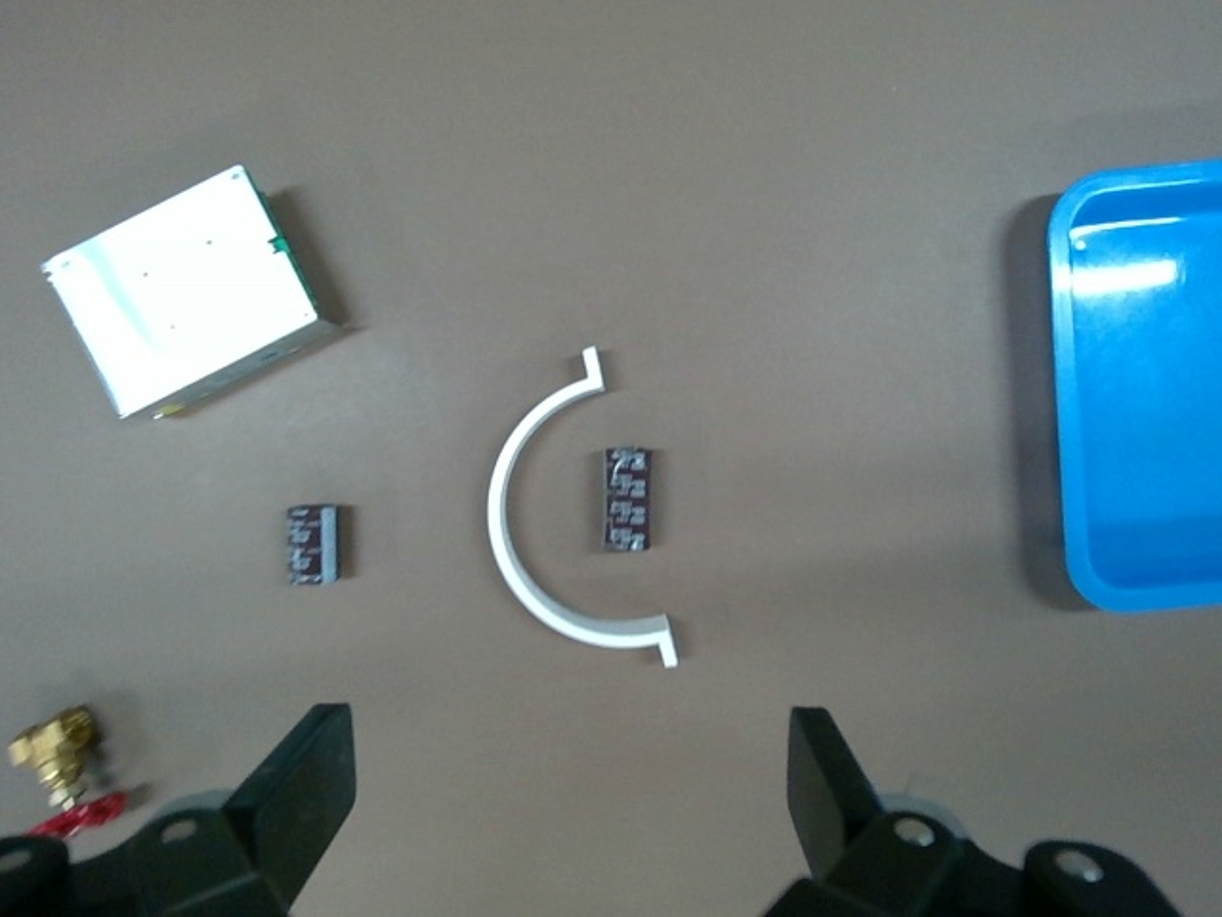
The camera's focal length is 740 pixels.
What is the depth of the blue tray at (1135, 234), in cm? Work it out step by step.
Actual size ≈ 26.2 cm
Edges: (1135, 169), (1135, 610)
Size in the image = 610 - 169 = 441 px
Distance from the camera = focal length * actual size / size in the image = 740 * 26.2 / 441 = 44.0 cm
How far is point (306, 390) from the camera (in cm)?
46.5
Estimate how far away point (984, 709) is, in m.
0.480
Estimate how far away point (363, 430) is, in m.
0.467
